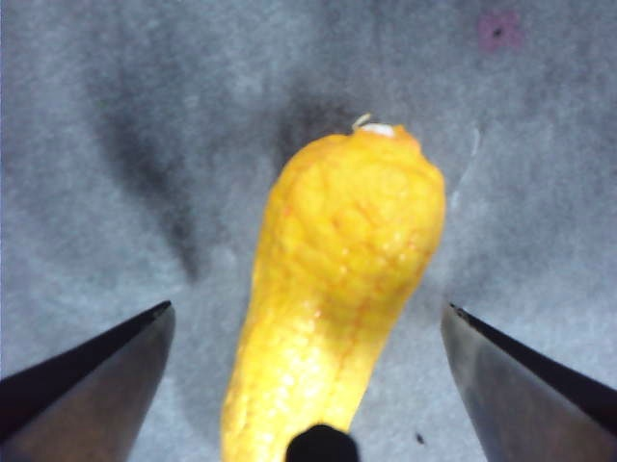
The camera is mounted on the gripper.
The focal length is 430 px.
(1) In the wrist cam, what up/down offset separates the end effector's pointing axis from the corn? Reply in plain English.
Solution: Move 1.0 inches up.
